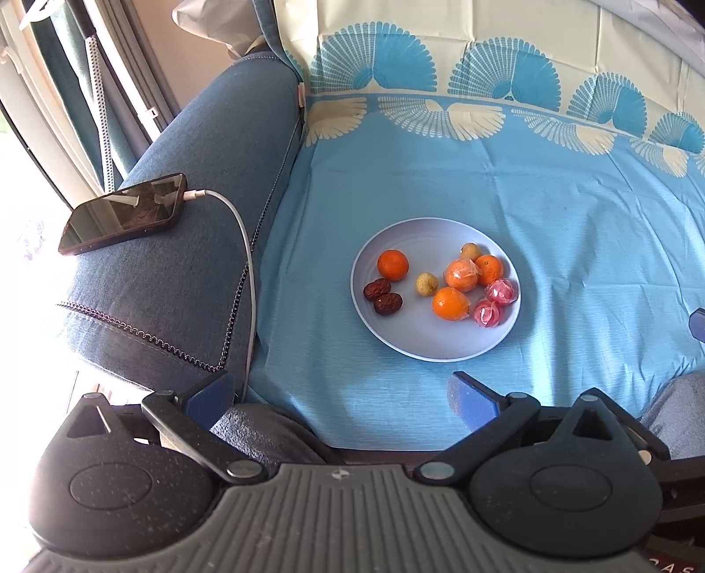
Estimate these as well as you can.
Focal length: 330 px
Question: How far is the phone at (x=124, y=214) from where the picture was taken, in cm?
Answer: 27.2 centimeters

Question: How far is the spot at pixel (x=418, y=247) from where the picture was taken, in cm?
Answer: 39.9 centimeters

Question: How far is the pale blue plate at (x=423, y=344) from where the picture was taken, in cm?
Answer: 33.5 centimeters

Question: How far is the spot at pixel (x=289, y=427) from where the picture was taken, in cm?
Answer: 29.7 centimeters

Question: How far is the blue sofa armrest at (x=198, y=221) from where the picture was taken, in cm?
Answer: 29.8 centimeters

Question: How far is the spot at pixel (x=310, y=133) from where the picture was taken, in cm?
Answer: 59.9 centimeters

